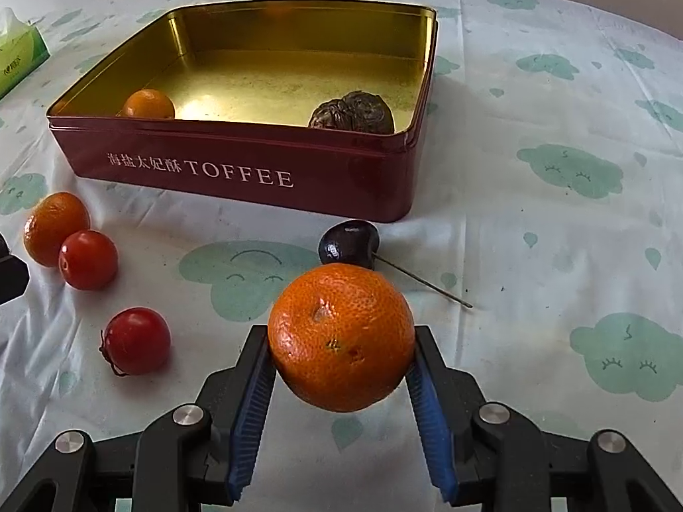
Q1. In image pixels, stepping by dx = x of the dark cherry @ (350, 242) minus x of the red fruit @ (136, 340) moves you which way, right or left?
A1. Right

Q2. Which is horizontally closer to the right edge of the image, the dark cherry @ (350, 242) or the red fruit @ (136, 340)?
A2. The dark cherry

Q3. If you swept your eyes up from the bottom edge of the picture, which of the mandarin @ (339, 326) or the dark cherry @ (350, 242) would you come to first?
A3. The mandarin

Q4. Sorting the mandarin @ (339, 326) and the dark cherry @ (350, 242) by pixel row counted from the top, largest first, which ends up first in the list: the mandarin @ (339, 326) or the dark cherry @ (350, 242)?
A4. The mandarin

